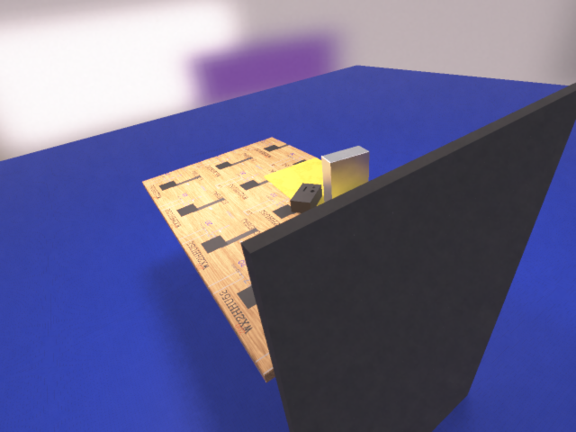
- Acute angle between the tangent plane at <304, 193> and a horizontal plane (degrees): 1 degree
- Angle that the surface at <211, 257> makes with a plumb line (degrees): 90 degrees
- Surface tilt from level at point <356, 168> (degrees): 90 degrees
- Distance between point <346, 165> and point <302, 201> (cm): 17 cm
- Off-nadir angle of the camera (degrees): 56 degrees
